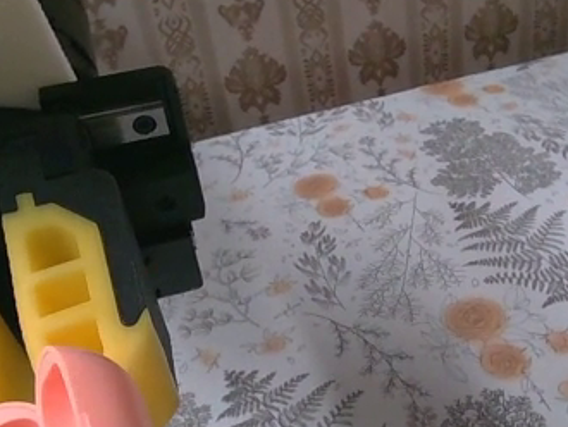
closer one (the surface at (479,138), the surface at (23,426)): the surface at (23,426)
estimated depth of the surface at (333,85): 31.2 inches
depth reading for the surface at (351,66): 30.9 inches
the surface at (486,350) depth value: 15.6 inches
